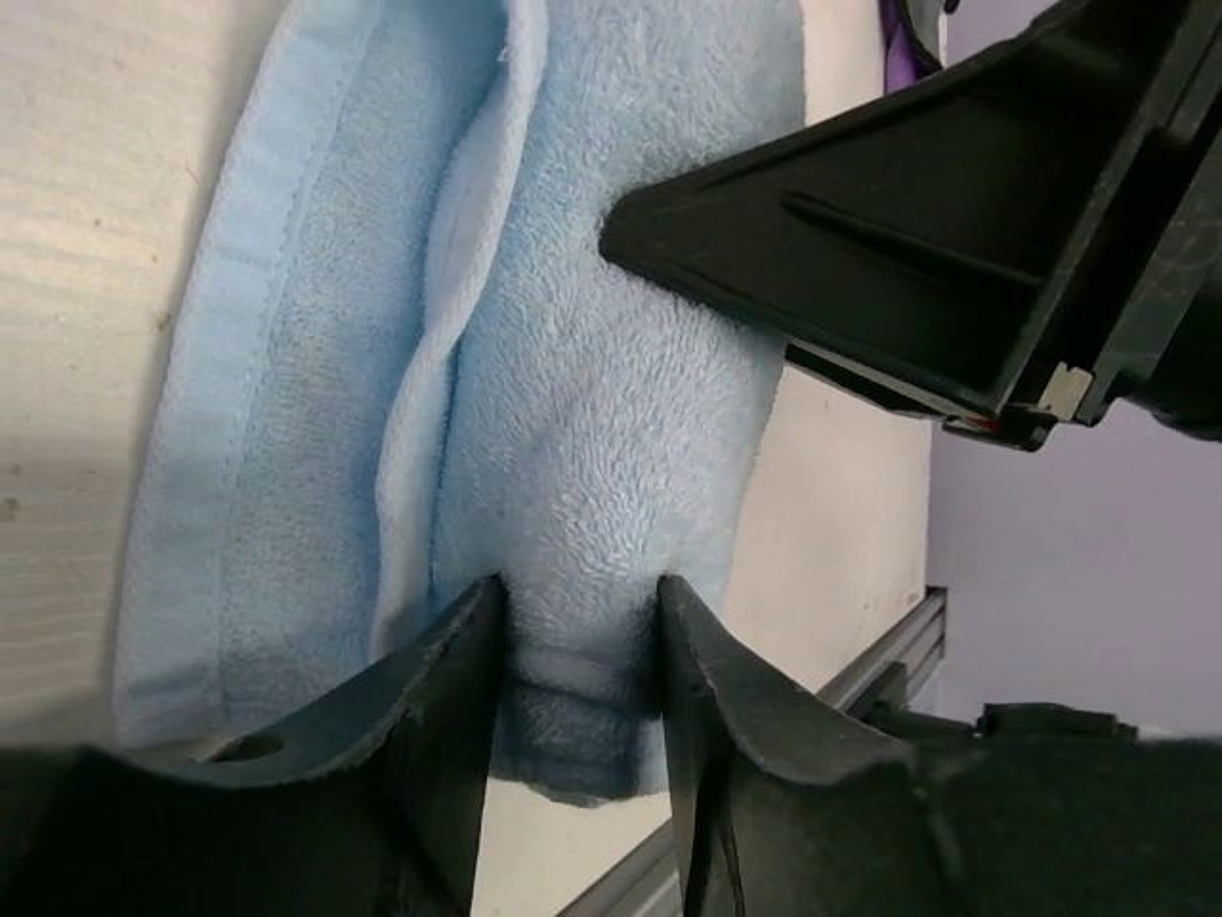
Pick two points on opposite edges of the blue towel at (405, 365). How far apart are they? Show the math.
Actual size ~ 11.2 cm
Opposite edges: (177, 337), (768, 410)
Apparent size = sqrt((768 - 177)**2 + (410 - 337)**2) = 595 px
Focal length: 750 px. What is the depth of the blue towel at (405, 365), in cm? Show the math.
Distance = focal length * actual size / apparent size = 750 * 11.2 / 595 = 14.1 cm
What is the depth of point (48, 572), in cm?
11.6
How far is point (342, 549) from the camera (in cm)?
15.3
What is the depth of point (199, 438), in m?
0.13
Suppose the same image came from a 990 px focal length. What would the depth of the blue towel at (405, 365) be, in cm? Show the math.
Distance = focal length * actual size / apparent size = 990 * 11.2 / 595 = 18.6 cm
